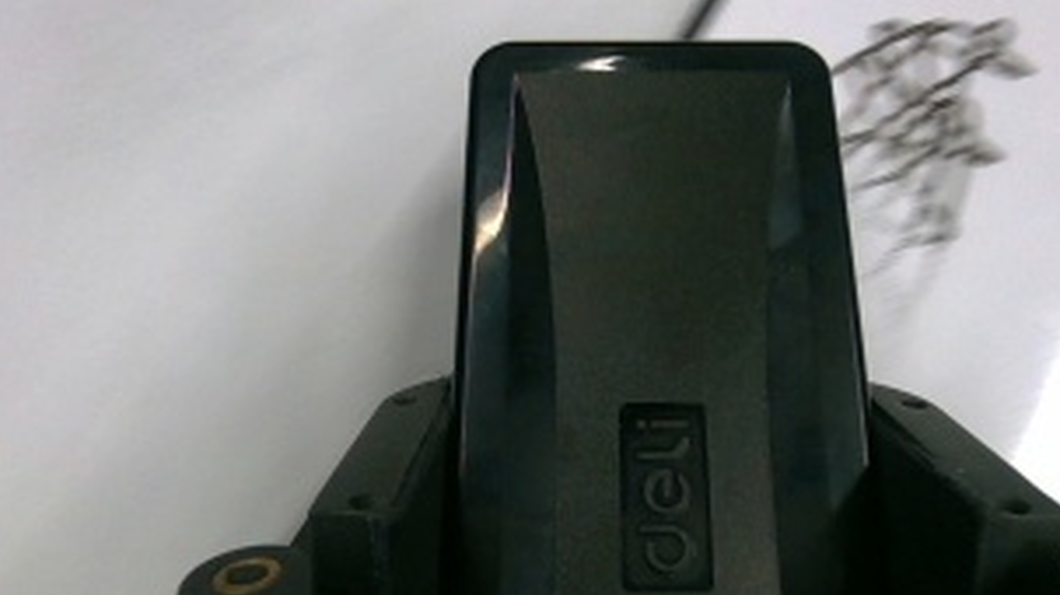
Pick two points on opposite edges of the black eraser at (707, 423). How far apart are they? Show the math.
True span ≈ 4.3 cm
Endpoints: (460, 423), (865, 423)
Span in the image = 865 − 460 = 405 px
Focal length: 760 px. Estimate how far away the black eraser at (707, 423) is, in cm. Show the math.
Distance from the camera = focal length × true span ÷ span in the image = 760 × 4.3 ÷ 405 = 8.1 cm
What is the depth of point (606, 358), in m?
0.081
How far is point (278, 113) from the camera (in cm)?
14.4
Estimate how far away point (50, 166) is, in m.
0.144
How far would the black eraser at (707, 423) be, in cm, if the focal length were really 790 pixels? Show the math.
Distance from the camera = focal length × true span ÷ span in the image = 790 × 4.3 ÷ 405 = 8.4 cm
